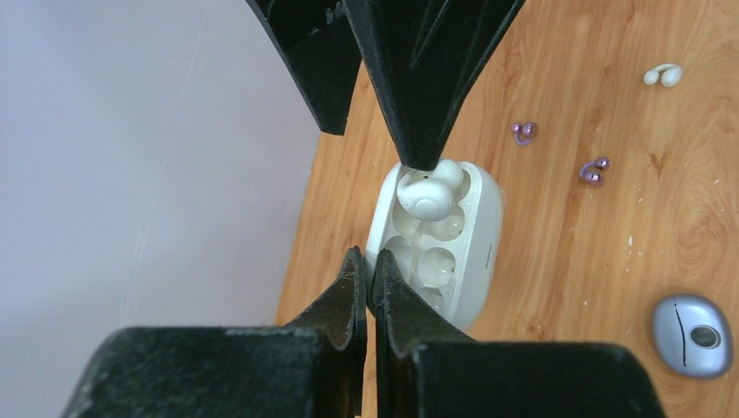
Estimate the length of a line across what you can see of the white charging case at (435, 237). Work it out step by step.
Physical span: about 4.8 cm
Endpoints: (373, 221), (496, 253)
Apparent span = sqrt((496 - 373)^2 + (253 - 221)^2) = 127 px
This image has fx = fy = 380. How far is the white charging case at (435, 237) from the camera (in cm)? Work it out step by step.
Distance = focal length * physical span / apparent span = 380 * 4.8 / 127 = 14.4 cm
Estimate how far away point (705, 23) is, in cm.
33.6
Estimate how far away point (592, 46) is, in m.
0.397
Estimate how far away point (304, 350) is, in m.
0.034
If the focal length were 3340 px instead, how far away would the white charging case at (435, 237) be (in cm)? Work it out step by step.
Distance = focal length * physical span / apparent span = 3340 * 4.8 / 127 = 126.2 cm
